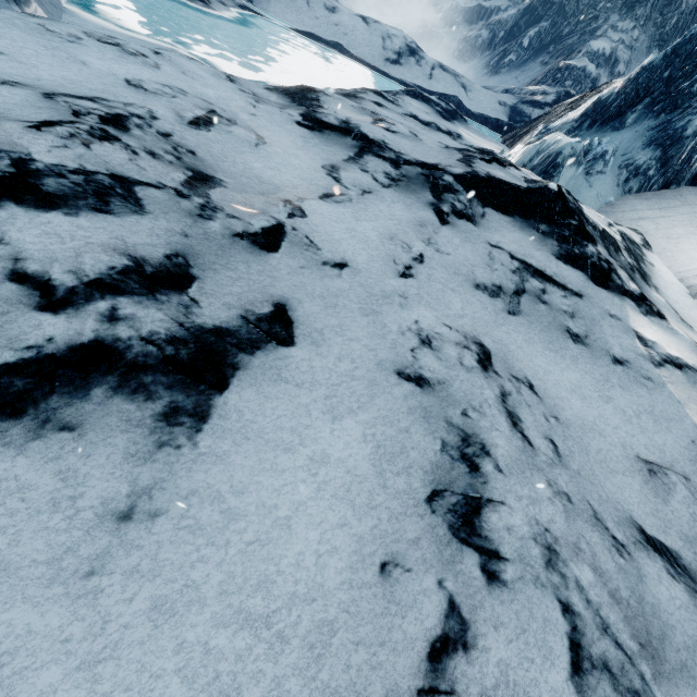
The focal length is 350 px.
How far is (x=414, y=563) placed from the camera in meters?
2.46

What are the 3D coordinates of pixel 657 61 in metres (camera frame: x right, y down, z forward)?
(14.42, -13.41, 16.28)

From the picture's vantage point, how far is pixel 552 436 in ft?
12.9

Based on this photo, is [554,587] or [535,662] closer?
[535,662]

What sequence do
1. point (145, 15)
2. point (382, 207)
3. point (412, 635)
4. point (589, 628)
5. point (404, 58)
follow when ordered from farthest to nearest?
point (404, 58) > point (145, 15) > point (382, 207) > point (589, 628) > point (412, 635)

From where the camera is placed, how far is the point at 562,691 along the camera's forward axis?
2.13 metres

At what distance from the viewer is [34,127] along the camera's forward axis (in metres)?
3.53

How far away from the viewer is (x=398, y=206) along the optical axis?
690 centimetres

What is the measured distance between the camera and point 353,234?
5.38 metres

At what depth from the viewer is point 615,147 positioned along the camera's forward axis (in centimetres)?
1595

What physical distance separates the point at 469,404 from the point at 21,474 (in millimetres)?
3607

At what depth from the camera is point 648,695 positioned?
2234mm

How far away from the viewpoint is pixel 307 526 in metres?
2.44

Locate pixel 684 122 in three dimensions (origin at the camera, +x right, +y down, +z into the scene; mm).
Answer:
(14717, -9899, 15266)

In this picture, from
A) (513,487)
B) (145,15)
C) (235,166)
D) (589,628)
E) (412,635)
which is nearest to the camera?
(412,635)

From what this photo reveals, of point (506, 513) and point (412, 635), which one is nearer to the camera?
point (412, 635)

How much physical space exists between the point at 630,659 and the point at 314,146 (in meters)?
8.92

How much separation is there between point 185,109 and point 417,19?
7473cm

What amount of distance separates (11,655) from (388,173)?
8.36 meters

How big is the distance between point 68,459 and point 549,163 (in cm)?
1924

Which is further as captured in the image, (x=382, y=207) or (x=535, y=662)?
(x=382, y=207)

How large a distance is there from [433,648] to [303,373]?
2.22m

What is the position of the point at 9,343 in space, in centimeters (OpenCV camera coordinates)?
(-224, -3, 230)
